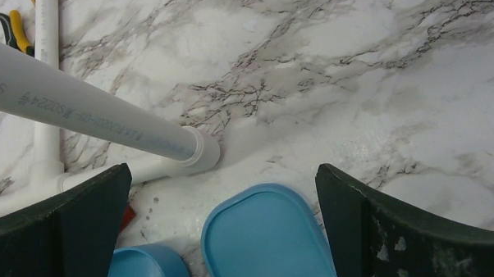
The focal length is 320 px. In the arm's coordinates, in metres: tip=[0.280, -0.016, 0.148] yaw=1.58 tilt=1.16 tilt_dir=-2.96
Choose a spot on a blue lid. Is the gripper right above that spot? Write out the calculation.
Blue lid: pixel (267, 251)
Spot straight below the gripper: (283, 190)
Gap right in the image ~ -0.017 m
Gap up in the image ~ -0.048 m
Image right, in the arm's axes = (cos(yaw), sin(yaw)) = (cos(1.58), sin(1.58)) = (-0.009, 1.000)
Image up, in the arm's axes = (-sin(yaw), cos(yaw)) = (-1.000, -0.009)
Move = gap right * image right + gap up * image up = -0.017 * (-0.009, 1.000) + (-0.048) * (-1.000, -0.009) = (0.048, -0.017) m
Target = tip + move = (0.280, -0.016) + (0.048, -0.017) = (0.328, -0.033) m
Length of the move = sqrt(0.048**2 + (-0.017)**2) = 0.051 m
Lined up (within 0.02 m)? 0.051 >= 0.02, so no
